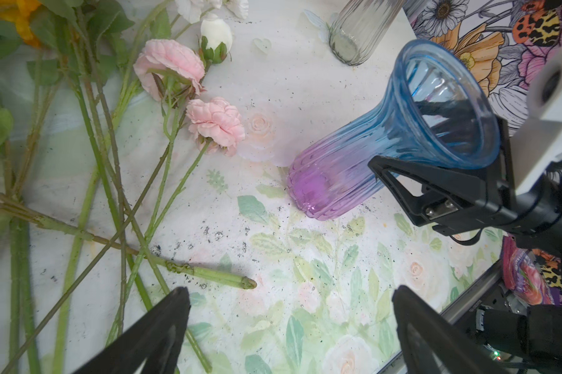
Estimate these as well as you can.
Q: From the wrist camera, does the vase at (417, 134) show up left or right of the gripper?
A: right
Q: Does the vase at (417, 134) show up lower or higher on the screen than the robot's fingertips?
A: higher
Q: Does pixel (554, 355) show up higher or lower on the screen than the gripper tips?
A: lower
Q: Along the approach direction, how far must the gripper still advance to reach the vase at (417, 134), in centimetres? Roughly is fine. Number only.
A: 9
